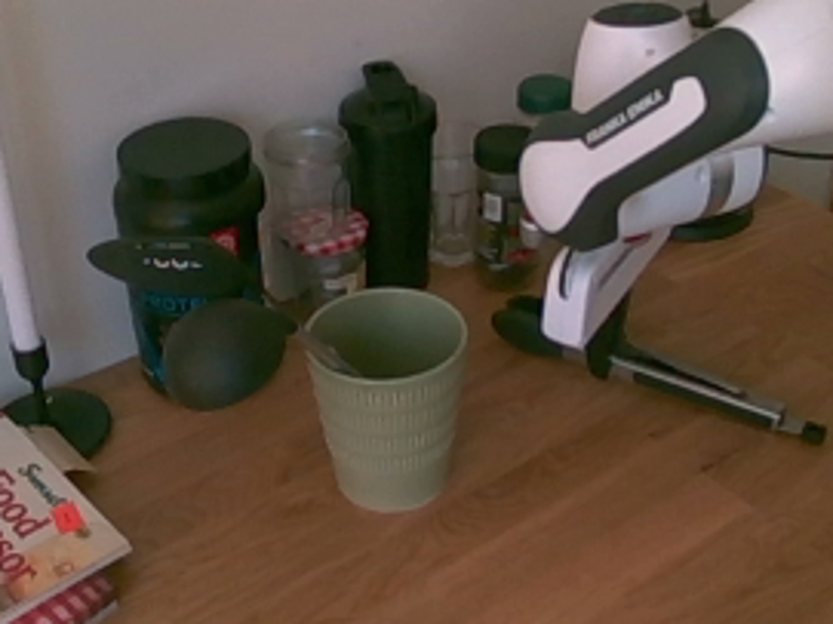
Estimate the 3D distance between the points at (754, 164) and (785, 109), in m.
0.185
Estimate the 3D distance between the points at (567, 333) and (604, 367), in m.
0.125
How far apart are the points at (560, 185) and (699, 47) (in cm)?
15.9
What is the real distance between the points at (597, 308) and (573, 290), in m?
0.044
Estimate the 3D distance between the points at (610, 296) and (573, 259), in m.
0.075
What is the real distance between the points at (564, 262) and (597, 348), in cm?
16.0
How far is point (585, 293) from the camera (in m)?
0.943
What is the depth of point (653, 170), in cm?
74.1
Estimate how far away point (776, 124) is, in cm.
67.3
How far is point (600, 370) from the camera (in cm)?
107.8
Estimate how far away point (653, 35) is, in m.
0.875
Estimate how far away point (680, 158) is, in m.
0.719
